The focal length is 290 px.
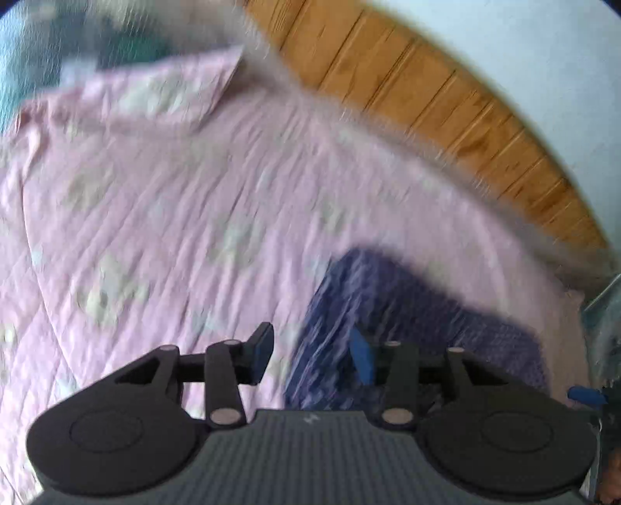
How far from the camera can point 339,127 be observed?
17.43 inches

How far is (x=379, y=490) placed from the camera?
4.0 cm

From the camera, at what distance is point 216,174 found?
0.286 meters

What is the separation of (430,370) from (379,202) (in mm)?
329

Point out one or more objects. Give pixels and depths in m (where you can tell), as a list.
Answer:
- dark blue striped garment [408,311]
- wooden headboard [427,101]: 0.425 m
- teal cloth [117,47]
- pink patterned bedspread [175,187]: 0.257 m

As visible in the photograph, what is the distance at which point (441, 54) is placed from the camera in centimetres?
34.3

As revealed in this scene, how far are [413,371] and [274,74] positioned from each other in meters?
0.489

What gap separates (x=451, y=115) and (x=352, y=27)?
234mm

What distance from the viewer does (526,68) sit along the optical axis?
1.015ft

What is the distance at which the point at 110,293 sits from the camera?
0.185 m

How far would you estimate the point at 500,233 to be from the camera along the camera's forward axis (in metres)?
0.560

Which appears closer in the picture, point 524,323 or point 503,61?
point 503,61

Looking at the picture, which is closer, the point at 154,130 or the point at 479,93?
the point at 154,130

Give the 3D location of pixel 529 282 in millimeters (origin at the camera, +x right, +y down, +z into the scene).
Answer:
(492, 31, 537)

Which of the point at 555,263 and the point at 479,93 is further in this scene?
the point at 555,263

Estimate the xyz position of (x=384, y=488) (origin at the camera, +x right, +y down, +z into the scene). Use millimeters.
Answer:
(12, 39, 41)

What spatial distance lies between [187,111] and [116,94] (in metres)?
0.101

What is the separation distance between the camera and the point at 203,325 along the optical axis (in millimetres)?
212
